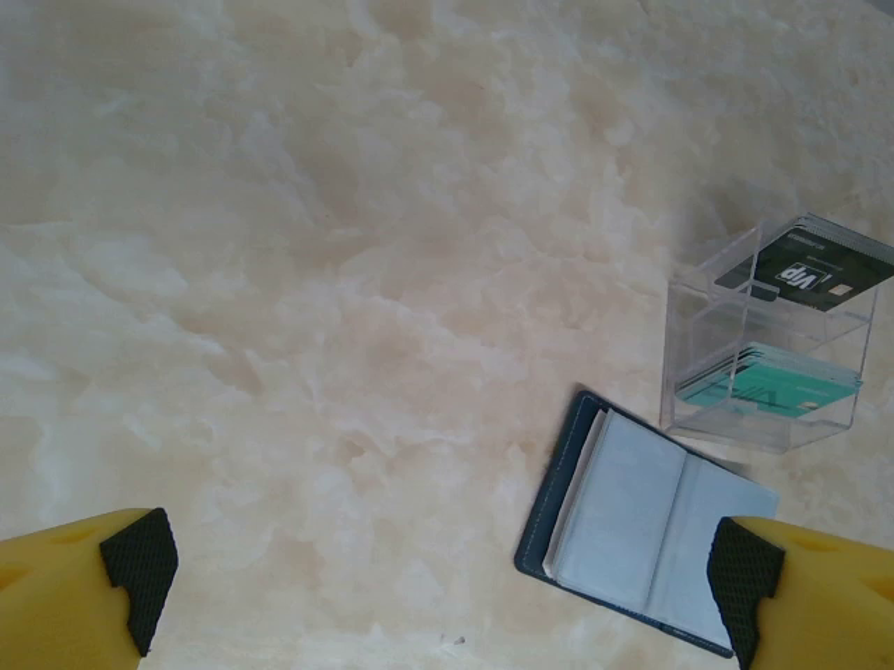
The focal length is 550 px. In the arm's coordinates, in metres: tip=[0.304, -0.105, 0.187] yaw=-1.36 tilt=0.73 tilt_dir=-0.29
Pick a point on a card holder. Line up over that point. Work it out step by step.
Card holder: pixel (634, 525)
Going straight down, the gripper lands at: (290, 473)
Gap right in the picture ≈ 0.185 m
Gap up in the picture ≈ -0.030 m
Picture right, in the arm's axes = (cos(yaw), sin(yaw)) = (cos(-1.36), sin(-1.36)) = (0.209, -0.978)
Picture up, in the arm's axes = (-sin(yaw), cos(yaw)) = (0.978, 0.209)
Move = gap right × picture right + gap up × picture up = 0.185 × (0.209, -0.978) + (-0.030) × (0.978, 0.209) = (0.009, -0.187) m
Target = tip + move = (0.304, -0.105) + (0.009, -0.187) = (0.313, -0.292) m
Length of the move = √(0.009² + (-0.187)²) = 0.187 m
Lined up before the move (within 0.02 m)? 0.187 ≥ 0.02, so no
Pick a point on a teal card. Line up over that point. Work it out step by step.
Teal card: pixel (767, 381)
Going straight down, the gripper lands at: (290, 473)
Gap right in the picture ≈ 0.253 m
Gap up in the picture ≈ 0.049 m
Picture right, in the arm's axes = (cos(yaw), sin(yaw)) = (cos(-1.36), sin(-1.36)) = (0.209, -0.978)
Picture up, in the arm's axes = (-sin(yaw), cos(yaw)) = (0.978, 0.209)
Move = gap right × picture right + gap up × picture up = 0.253 × (0.209, -0.978) + 0.049 × (0.978, 0.209) = (0.101, -0.237) m
Target = tip + move = (0.304, -0.105) + (0.101, -0.237) = (0.405, -0.342) m
Length of the move = √(0.101² + (-0.237)²) = 0.258 m
Lined up before the move (within 0.02 m)? 0.258 ≥ 0.02, so no
